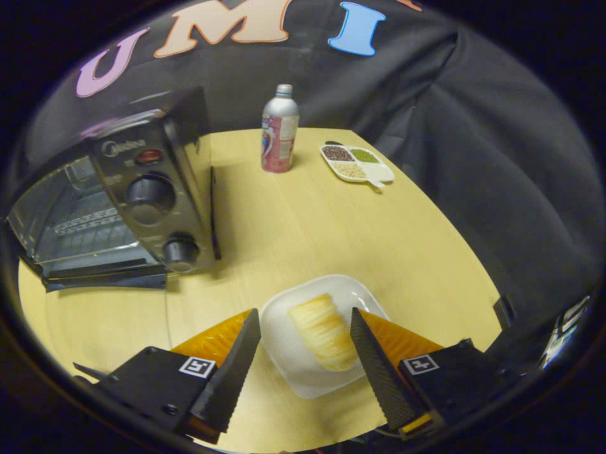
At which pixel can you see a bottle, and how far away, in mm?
[279, 129], 327 mm

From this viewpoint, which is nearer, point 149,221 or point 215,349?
point 215,349

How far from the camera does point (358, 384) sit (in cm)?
15.5

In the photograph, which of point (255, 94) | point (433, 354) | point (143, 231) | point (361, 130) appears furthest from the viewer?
point (361, 130)

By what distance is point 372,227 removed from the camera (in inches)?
12.78

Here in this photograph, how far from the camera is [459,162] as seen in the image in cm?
55.2

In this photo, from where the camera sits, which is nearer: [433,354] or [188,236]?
[433,354]

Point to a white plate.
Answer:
[285,347]

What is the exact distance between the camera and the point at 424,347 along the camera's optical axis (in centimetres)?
7.5

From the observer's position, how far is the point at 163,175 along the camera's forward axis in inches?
4.33

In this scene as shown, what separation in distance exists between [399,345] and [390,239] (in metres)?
0.251

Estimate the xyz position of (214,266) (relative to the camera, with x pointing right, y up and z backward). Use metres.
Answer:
(-0.112, -0.056, -0.243)

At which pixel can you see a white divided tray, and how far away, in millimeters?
(356, 162), 440 millimeters

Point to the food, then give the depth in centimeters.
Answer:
(322,331), 18.7 centimeters

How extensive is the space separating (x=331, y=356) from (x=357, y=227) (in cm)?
22.1

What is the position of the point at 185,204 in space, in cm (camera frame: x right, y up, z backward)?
(-8.8, 2.0, -13.7)

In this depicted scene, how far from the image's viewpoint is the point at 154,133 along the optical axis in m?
0.085

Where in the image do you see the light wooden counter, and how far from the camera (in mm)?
(304, 227), 307 mm

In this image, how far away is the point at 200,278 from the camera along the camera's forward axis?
22.7 cm

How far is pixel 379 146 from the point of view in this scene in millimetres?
786

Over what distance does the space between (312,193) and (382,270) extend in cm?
19.2

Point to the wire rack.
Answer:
(86, 221)

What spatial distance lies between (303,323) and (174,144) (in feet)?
0.714
